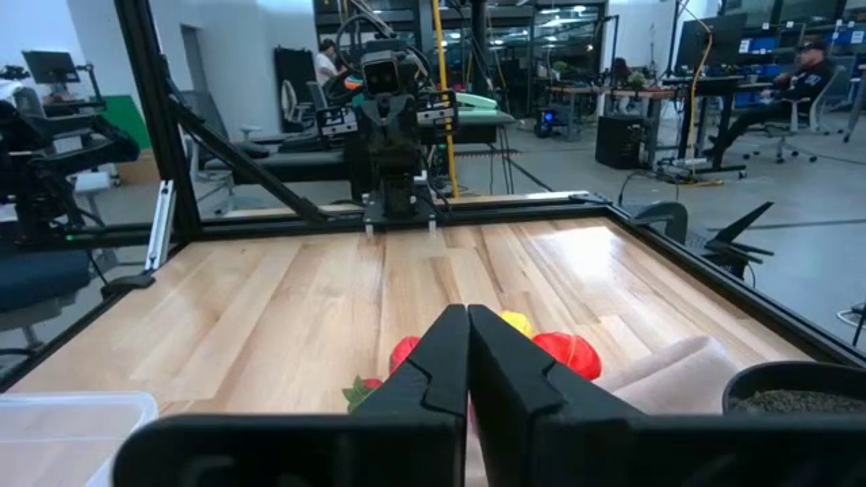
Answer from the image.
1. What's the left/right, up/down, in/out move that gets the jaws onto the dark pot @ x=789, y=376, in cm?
18.8 centimetres right; 9.6 centimetres down; 10.5 centimetres forward
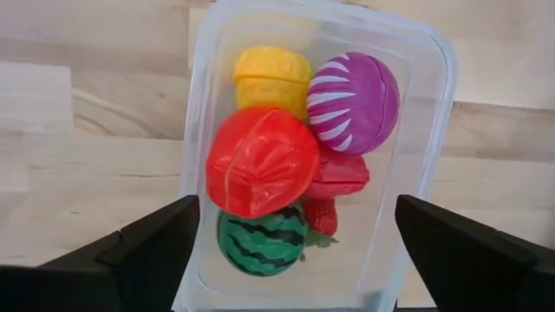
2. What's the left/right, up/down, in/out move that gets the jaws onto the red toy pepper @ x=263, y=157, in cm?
1.7 centimetres left; 0.8 centimetres up; 3.3 centimetres forward
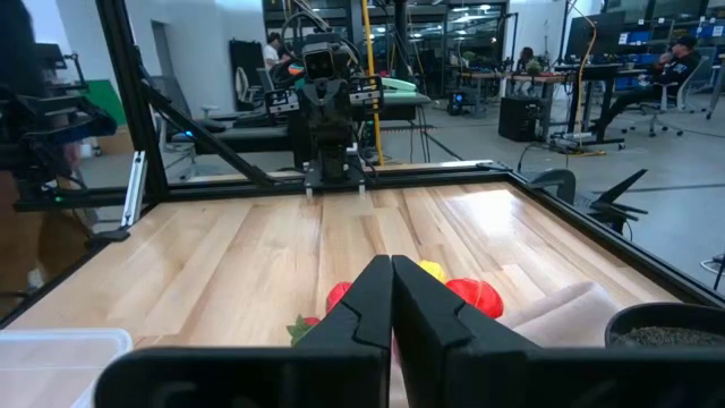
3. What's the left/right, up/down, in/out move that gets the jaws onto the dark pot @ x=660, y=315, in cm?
18.8 centimetres right; 9.6 centimetres down; 10.5 centimetres forward
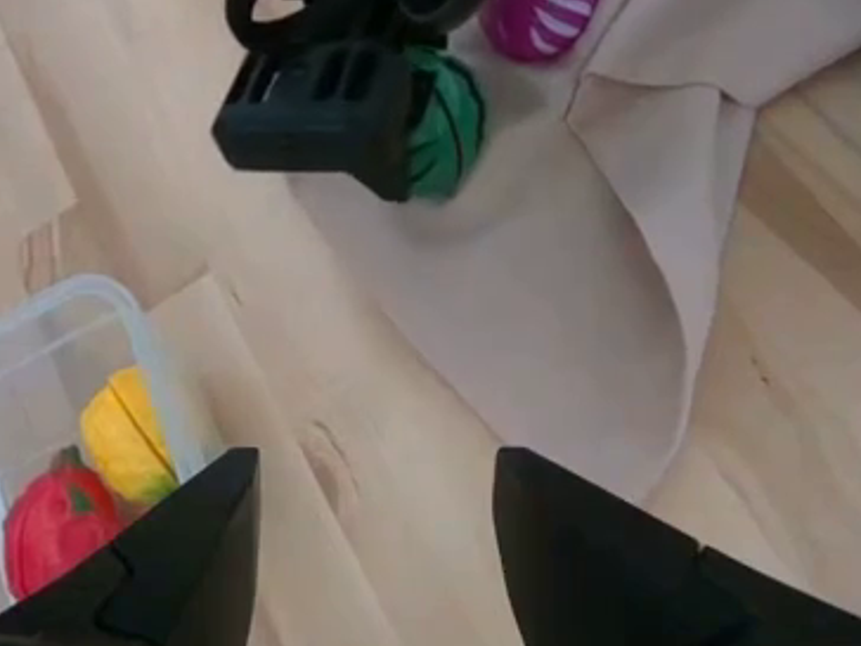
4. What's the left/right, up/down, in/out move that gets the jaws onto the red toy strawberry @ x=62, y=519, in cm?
11.4 centimetres left; 11.9 centimetres down; 17.1 centimetres forward
